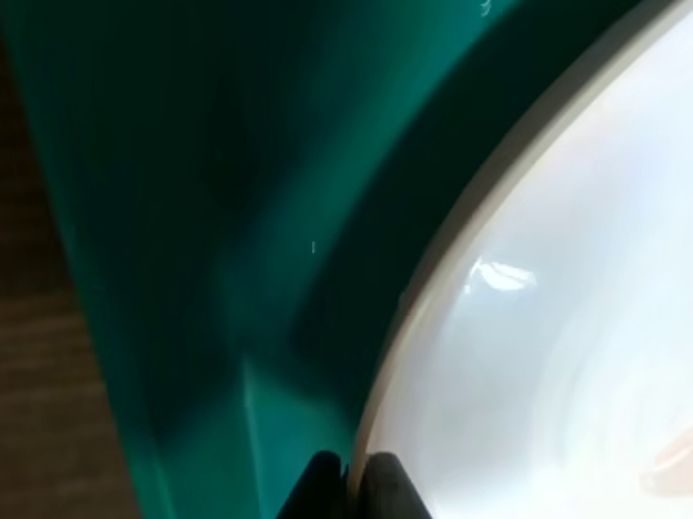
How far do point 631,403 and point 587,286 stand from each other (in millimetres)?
28

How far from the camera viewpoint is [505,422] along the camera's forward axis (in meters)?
0.103

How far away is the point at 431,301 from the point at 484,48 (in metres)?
0.036

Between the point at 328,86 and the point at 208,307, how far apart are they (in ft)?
0.121

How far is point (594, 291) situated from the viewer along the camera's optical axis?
95 mm

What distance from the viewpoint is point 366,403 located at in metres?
0.102

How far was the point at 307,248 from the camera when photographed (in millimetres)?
89

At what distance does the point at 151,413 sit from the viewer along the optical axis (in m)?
0.103

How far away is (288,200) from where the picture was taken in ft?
0.279

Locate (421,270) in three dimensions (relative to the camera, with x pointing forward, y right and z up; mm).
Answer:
(92, 11, -2)

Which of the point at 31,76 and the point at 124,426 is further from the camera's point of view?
the point at 124,426

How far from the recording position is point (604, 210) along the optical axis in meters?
0.088

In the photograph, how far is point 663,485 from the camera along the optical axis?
0.119m

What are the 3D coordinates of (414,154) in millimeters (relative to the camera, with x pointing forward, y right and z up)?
(84, 9, 14)

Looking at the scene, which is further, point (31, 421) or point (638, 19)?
point (31, 421)

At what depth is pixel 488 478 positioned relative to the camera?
0.109 meters

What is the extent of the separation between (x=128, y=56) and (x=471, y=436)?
0.254 ft

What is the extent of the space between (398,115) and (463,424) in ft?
0.172

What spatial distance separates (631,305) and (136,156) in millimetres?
77

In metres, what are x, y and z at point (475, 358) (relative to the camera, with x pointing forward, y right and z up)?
(0.096, 0.020, -0.015)

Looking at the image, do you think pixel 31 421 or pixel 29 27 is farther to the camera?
pixel 31 421
